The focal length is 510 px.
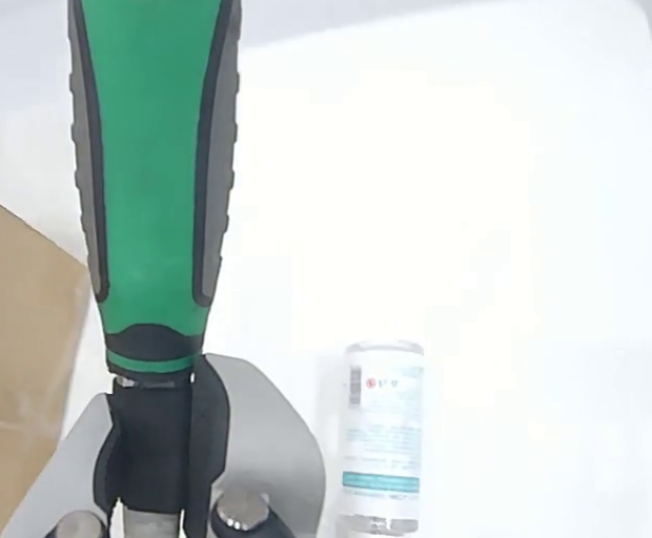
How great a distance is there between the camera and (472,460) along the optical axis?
0.910 ft

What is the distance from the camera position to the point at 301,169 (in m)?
0.347

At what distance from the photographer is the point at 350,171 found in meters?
0.342

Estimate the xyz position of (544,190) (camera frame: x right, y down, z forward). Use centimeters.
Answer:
(11.6, -3.9, 32.3)

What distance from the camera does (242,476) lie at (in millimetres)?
86

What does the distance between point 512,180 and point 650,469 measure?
0.163 m

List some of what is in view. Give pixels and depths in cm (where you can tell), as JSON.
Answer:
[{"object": "small clear bottle", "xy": [381, 449]}, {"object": "white table", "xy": [516, 240], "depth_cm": 31.5}]

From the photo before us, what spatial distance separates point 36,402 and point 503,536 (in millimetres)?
275

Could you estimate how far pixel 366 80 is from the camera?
363mm

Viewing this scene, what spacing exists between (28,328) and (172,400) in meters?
0.225

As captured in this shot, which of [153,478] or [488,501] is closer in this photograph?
[153,478]

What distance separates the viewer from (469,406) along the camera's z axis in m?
0.287

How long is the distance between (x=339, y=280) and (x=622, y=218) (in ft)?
0.480

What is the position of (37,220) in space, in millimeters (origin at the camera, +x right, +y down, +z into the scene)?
(-216, -41, 365)

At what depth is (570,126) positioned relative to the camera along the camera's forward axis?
0.335m

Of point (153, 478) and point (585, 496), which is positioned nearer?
point (153, 478)

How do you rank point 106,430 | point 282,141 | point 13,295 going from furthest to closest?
point 282,141, point 13,295, point 106,430

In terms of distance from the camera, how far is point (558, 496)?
0.882ft
